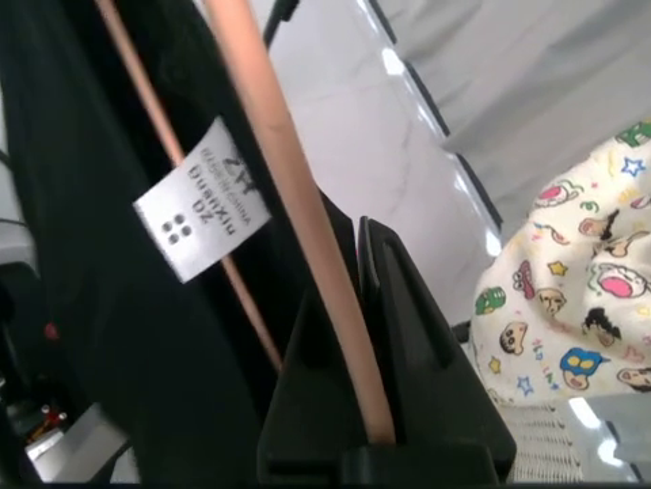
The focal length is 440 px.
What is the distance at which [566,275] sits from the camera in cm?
57.7

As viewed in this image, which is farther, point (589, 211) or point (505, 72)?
point (505, 72)

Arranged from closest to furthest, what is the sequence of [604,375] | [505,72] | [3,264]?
[604,375], [3,264], [505,72]

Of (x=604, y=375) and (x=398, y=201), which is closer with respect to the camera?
(x=604, y=375)

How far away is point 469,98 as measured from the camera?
5.246 ft

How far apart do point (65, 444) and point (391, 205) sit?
1119 millimetres

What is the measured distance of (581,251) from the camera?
58.4 cm

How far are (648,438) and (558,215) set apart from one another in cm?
142.5

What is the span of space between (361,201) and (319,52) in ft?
1.904

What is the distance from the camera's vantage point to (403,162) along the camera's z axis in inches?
62.16

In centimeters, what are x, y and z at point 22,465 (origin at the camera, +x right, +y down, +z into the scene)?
(-20.0, 14.6, 28.4)

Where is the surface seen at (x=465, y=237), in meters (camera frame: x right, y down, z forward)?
(0.506, -0.027, 1.592)

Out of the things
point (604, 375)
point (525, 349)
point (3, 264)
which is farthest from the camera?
point (3, 264)

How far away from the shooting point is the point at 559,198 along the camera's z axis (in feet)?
2.058

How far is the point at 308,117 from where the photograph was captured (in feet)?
4.791

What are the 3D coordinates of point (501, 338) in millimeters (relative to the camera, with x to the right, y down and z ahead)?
(235, 126, 588)

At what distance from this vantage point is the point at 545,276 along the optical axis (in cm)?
59.2

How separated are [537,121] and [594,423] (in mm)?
1133

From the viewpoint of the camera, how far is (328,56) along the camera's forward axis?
1586 mm

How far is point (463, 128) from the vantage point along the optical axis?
1577 millimetres

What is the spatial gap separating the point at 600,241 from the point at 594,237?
0.044 feet

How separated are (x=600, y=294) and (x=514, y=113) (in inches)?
45.21

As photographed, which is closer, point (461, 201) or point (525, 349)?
point (525, 349)
